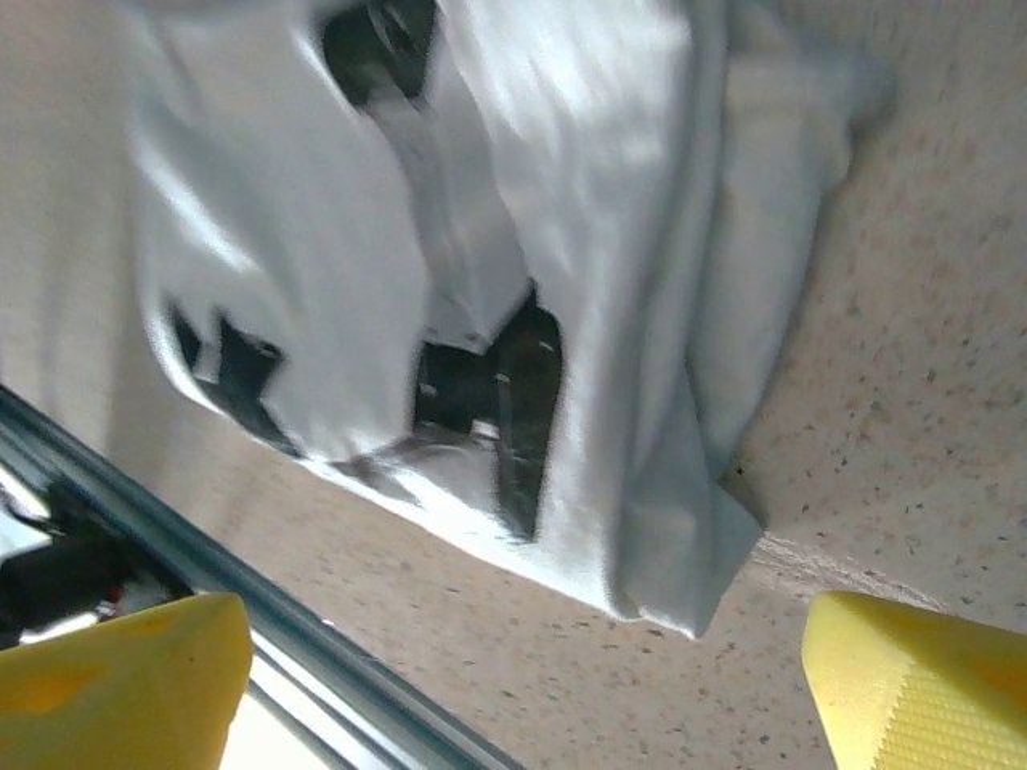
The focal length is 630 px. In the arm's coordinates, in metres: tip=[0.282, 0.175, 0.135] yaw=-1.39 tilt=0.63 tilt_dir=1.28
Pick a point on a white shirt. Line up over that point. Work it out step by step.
White shirt: pixel (467, 273)
Going straight down, the gripper lands at: (742, 436)
Error right in the image ≈ -0.080 m
Error up in the image ≈ 0.051 m
Image right, in the arm's axes = (cos(yaw), sin(yaw)) = (cos(-1.39), sin(-1.39)) = (0.180, -0.984)
Image up, in the arm's axes = (-sin(yaw), cos(yaw)) = (0.984, 0.180)
Move = error right × image right + error up × image up = -0.080 × (0.180, -0.984) + 0.051 × (0.984, 0.180) = (0.036, 0.088) m
Target = tip + move = (0.282, 0.175) + (0.036, 0.088) = (0.318, 0.263) m
Length of the move = √(0.036² + 0.088²) = 0.095 m
Already lined up (within 0.02 m)? 0.095 ≥ 0.02, so no
